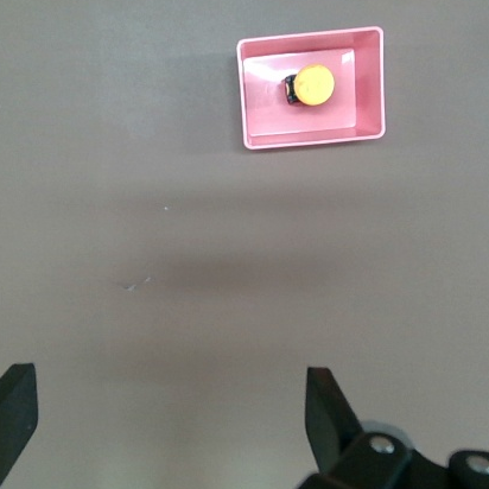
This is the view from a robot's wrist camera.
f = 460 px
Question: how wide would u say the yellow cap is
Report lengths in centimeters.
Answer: Approx. 4.0cm.

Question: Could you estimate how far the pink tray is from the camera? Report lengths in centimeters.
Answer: Approx. 53.1cm.

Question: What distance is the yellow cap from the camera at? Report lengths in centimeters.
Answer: Approx. 44.6cm.

